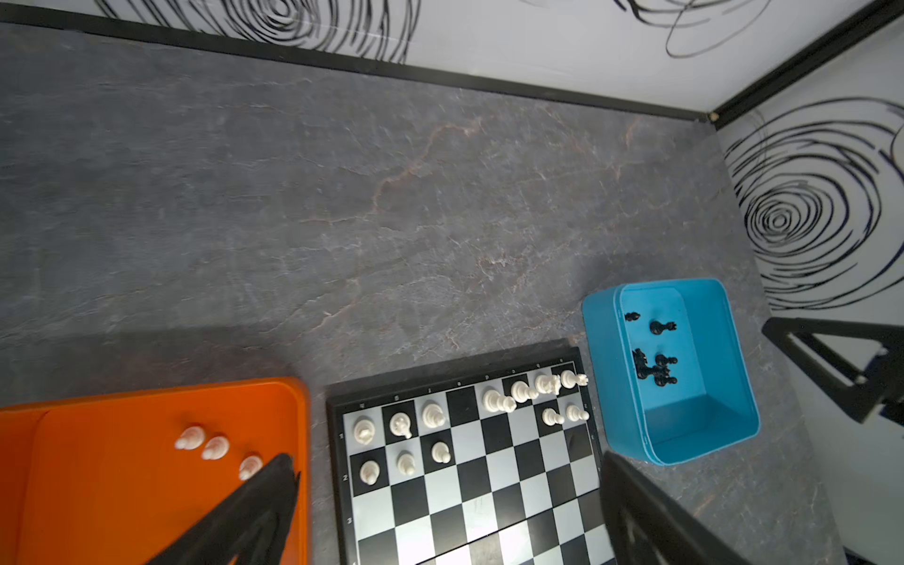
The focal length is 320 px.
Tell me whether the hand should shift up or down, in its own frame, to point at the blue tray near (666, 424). Down.
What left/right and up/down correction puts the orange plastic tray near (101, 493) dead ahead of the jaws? 25.2 cm to the left; 14.1 cm down.
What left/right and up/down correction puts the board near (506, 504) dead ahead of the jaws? 5.8 cm to the right; 22.6 cm down.
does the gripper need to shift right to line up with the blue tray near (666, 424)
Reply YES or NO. YES.
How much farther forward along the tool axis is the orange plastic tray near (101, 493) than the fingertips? Approximately 8.5 cm.
